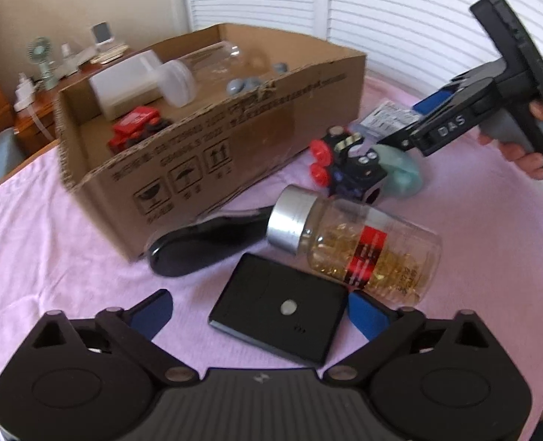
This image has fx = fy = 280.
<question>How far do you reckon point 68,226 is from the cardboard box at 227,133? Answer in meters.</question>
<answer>distance from point 68,226 to the cardboard box at 227,133 is roughly 0.162 m</answer>
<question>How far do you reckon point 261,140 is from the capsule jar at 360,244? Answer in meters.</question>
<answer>distance from point 261,140 to the capsule jar at 360,244 is roughly 0.099 m</answer>
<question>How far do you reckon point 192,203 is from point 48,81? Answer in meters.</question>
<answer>distance from point 192,203 to point 48,81 is roughly 0.959 m</answer>
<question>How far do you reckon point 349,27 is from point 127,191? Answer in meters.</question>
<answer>distance from point 349,27 to point 127,191 is roughly 0.599 m</answer>
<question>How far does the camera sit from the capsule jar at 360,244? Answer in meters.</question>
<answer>The distance from the camera to the capsule jar at 360,244 is 0.130 m.</answer>
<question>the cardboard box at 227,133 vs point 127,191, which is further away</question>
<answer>For the cardboard box at 227,133 versus point 127,191, the deeper object is the cardboard box at 227,133.</answer>
